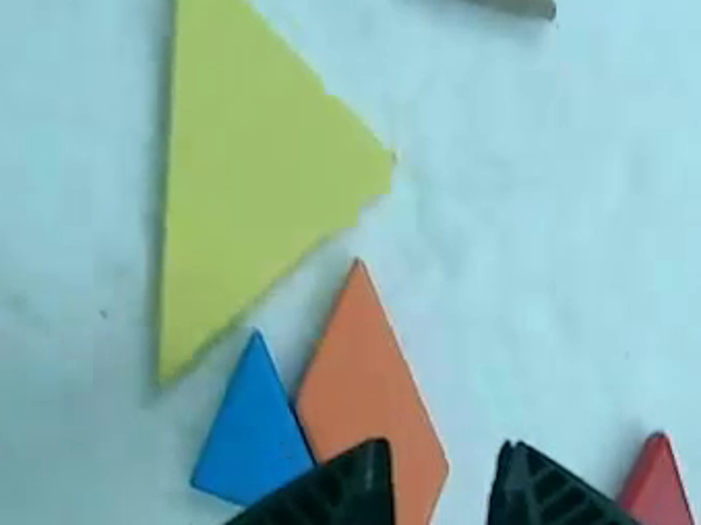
what is distance of point <553, 19> to the camera
Use millimeters. Format: JSON
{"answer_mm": 206}
Depth reading at point <162, 120> in millimeters? Format: JSON
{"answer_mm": 205}
From the camera, how far is point <313, 385> in millimeters? Format: JSON
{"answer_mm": 189}
Tell me the distance from the viewpoint to point <178, 422>. Use millimeters. Format: JSON
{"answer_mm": 195}
Work out how far point <65, 346> is from the camera's viewpoint. Use millimeters. Format: JSON
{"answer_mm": 198}
Tell me the distance between the camera and point <530, 288>. Use millimeters. Format: JSON
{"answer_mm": 196}
